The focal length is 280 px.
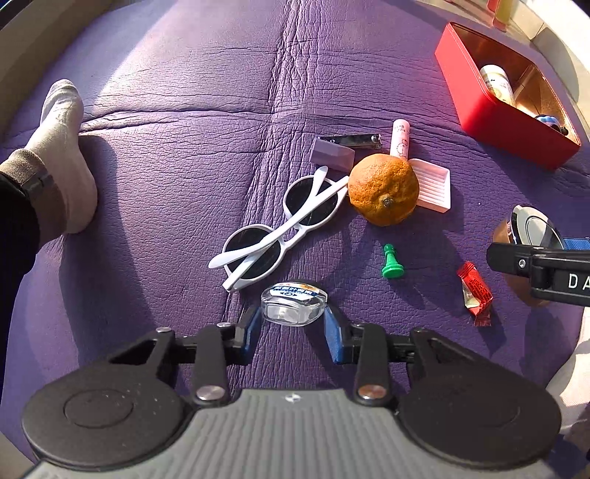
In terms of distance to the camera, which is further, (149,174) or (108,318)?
(149,174)

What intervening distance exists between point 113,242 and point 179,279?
82 mm

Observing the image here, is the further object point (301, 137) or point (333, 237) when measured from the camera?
point (301, 137)

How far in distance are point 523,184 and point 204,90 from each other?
0.387 meters

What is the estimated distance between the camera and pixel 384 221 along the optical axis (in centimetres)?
18.9

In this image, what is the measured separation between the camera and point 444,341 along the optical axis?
84 mm

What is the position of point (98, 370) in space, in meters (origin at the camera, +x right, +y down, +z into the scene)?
(-0.055, 0.036, 0.058)

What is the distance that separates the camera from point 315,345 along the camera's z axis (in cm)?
19.1

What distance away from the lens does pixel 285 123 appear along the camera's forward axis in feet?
0.822

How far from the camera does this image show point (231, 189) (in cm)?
23.0

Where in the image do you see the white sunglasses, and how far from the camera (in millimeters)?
[280, 228], 192 millimeters

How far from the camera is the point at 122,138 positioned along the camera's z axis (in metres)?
0.253

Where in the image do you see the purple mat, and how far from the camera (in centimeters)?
(184, 147), 24.4 centimeters

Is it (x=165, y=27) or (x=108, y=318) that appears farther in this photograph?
(x=165, y=27)

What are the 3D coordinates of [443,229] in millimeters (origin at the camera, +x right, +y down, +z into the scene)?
(133, -14, 215)

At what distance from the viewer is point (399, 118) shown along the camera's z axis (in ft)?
0.820

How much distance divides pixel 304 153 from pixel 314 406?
0.718ft

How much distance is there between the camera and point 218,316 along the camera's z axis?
0.198m

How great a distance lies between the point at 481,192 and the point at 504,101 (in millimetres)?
114

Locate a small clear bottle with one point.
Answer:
(294,303)
